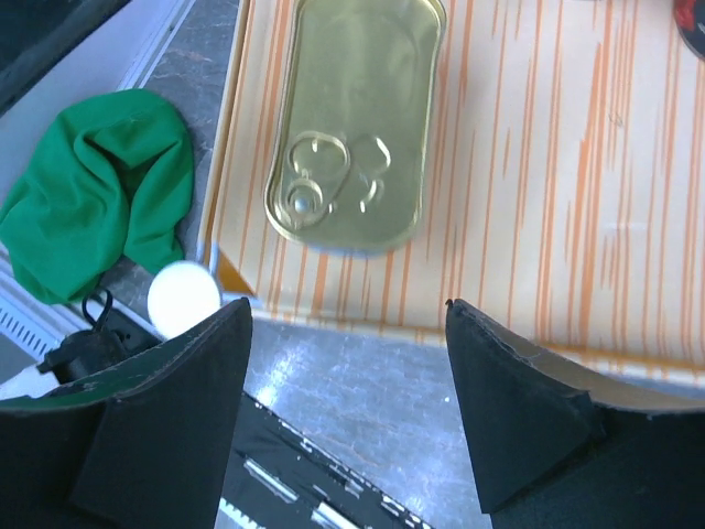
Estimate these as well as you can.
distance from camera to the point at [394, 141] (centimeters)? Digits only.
15.2
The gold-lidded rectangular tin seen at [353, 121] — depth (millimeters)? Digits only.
153
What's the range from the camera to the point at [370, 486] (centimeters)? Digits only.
47.6
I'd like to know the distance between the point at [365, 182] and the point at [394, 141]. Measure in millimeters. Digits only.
18
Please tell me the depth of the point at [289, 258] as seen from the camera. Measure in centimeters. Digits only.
19.5
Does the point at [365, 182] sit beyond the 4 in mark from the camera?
yes
